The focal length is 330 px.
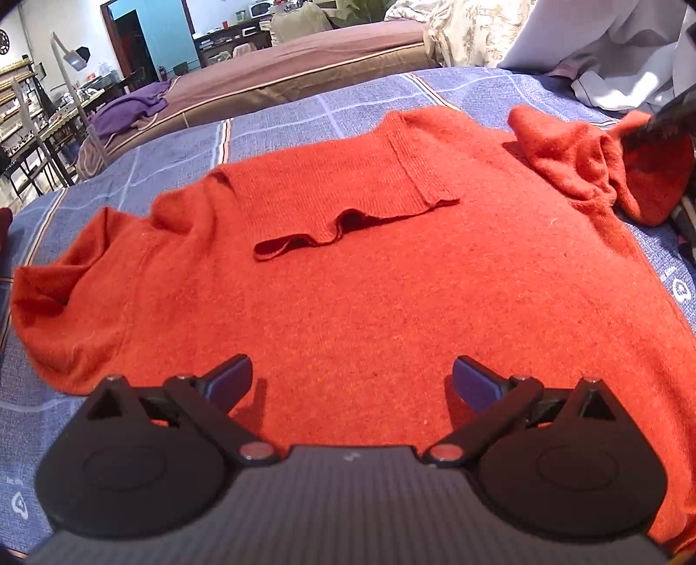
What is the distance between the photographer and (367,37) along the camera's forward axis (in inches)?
34.38

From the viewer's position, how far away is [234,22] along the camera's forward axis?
3411 millimetres

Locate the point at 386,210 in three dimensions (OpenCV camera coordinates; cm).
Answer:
(2.8, -5.7, 26.1)

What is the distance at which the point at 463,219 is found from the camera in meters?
0.249

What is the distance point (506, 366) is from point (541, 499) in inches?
5.42

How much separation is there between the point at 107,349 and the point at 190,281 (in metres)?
0.091

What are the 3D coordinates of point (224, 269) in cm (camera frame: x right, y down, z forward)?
(-9.7, -0.8, 23.6)

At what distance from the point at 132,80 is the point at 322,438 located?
4.653 meters

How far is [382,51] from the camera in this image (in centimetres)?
83.4

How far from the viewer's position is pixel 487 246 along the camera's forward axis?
0.227 m

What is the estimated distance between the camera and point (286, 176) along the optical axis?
293mm

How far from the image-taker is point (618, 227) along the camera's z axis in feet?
0.718

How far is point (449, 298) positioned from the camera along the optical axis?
204mm

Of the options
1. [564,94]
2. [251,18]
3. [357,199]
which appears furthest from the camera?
[251,18]

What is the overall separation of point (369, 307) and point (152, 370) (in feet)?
0.504

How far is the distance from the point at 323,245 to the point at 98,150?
0.879m

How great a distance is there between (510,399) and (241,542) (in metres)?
0.076

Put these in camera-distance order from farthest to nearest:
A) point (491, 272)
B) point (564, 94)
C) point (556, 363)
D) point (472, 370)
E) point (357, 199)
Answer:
point (564, 94), point (357, 199), point (491, 272), point (556, 363), point (472, 370)

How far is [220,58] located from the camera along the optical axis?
138.70 inches

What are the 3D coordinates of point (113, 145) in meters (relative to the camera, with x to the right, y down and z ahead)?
(-0.672, -0.378, 0.672)

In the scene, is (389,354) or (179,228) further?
(179,228)

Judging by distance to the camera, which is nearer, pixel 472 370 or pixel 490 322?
pixel 472 370

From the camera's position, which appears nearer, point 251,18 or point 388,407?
point 388,407
